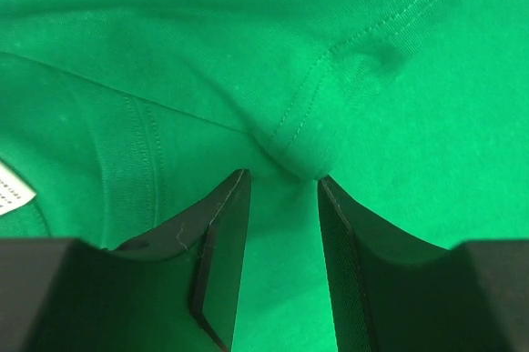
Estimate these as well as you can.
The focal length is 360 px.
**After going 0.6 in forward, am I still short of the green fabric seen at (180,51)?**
Yes.

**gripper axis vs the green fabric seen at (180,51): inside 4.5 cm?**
No.

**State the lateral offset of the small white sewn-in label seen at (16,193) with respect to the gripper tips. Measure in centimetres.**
10.3 cm to the left, approximately.

